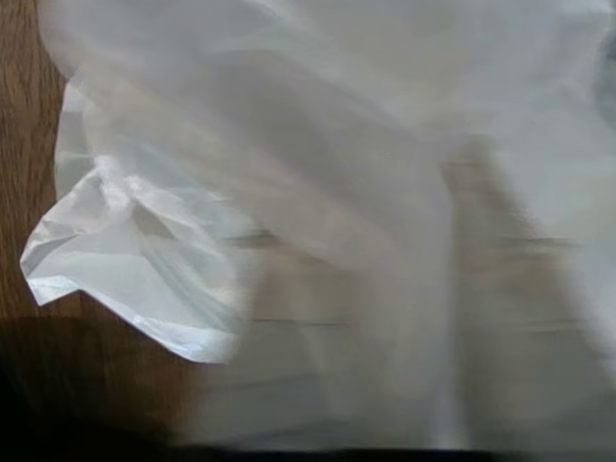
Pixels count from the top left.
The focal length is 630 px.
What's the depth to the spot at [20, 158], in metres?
0.545 metres
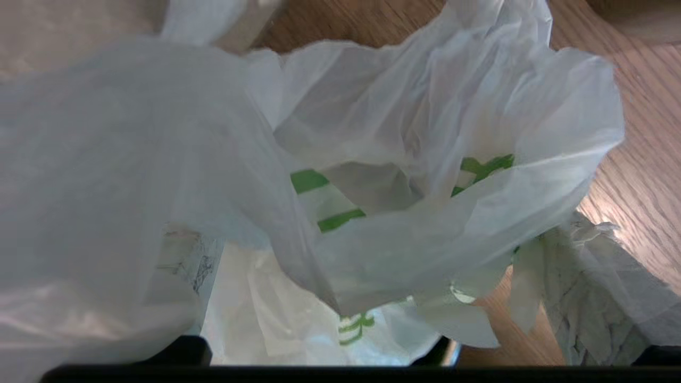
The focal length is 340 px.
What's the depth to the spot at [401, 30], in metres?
0.406 metres
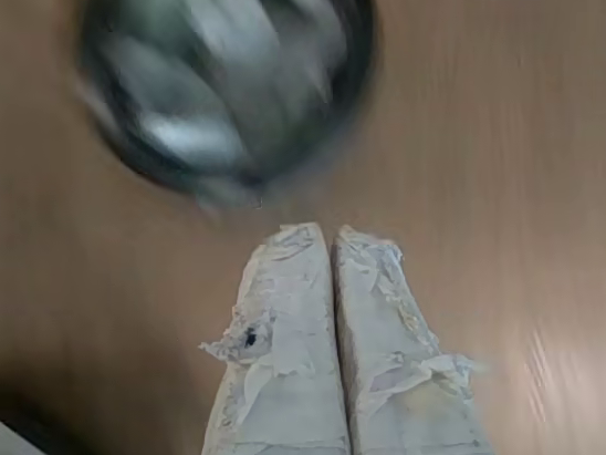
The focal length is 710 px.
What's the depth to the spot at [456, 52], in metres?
0.845 metres
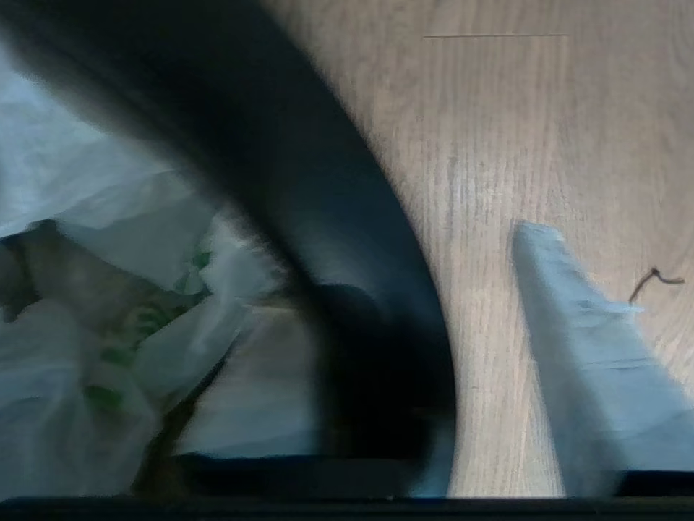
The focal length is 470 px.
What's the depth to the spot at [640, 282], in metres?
0.519 metres
